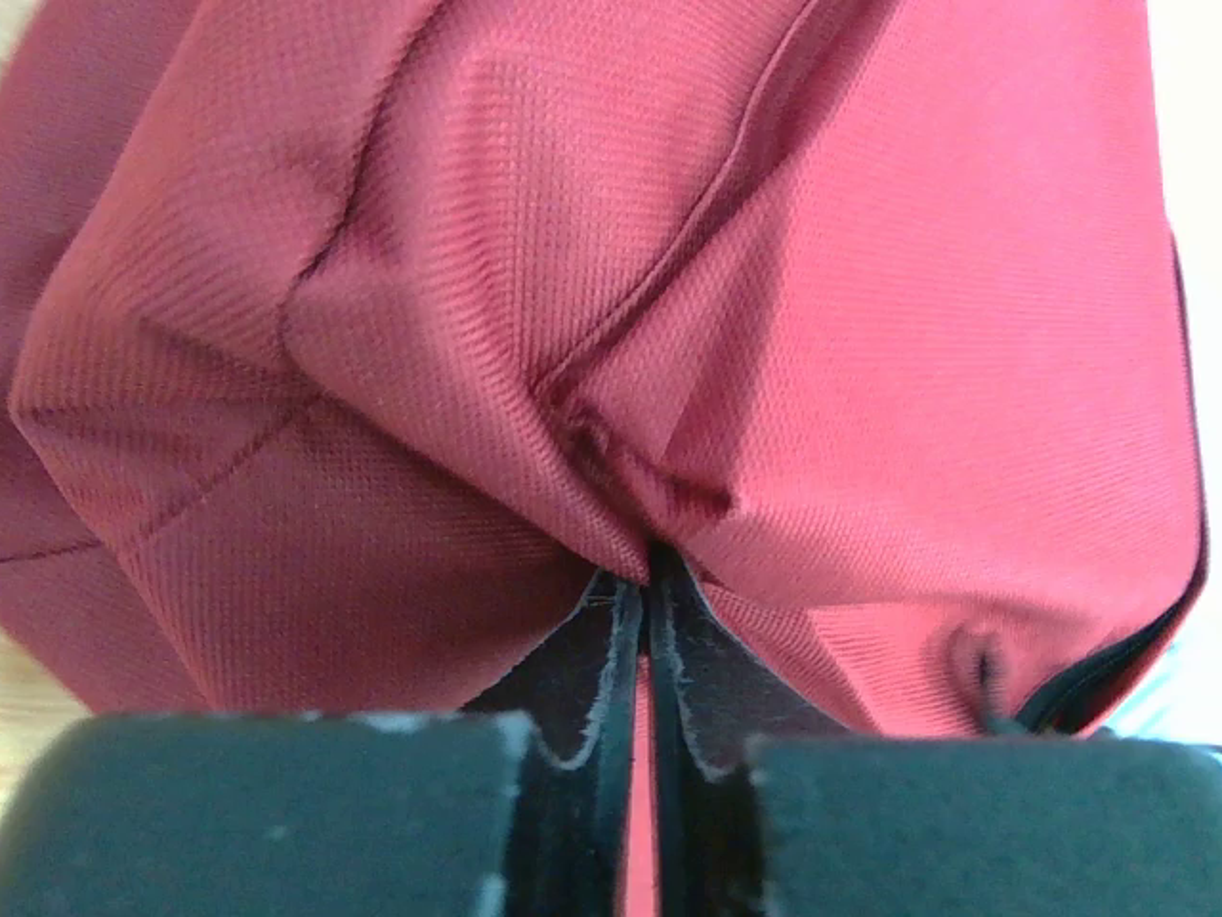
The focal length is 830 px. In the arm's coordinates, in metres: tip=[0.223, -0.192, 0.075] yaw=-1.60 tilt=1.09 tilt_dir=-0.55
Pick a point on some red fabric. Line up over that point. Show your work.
Red fabric: pixel (424, 297)
Going straight down, the gripper lands at: (643, 563)
Error right in the picture: about -0.053 m
Error up in the picture: about 0.038 m
Picture right, in the arm's axes = (cos(yaw), sin(yaw)) = (cos(-1.60), sin(-1.60)) = (-0.029, -1.000)
Picture up, in the arm's axes = (-sin(yaw), cos(yaw)) = (1.000, -0.029)
Move = error right * picture right + error up * picture up = -0.053 * (-0.029, -1.000) + 0.038 * (1.000, -0.029) = (0.040, 0.052) m
Target = tip + move = (0.223, -0.192) + (0.040, 0.052) = (0.263, -0.140) m
Length of the move = sqrt(0.040^2 + 0.052^2) = 0.066 m
Lined up before moving (within 0.02 m)? 0.066 >= 0.02, so no
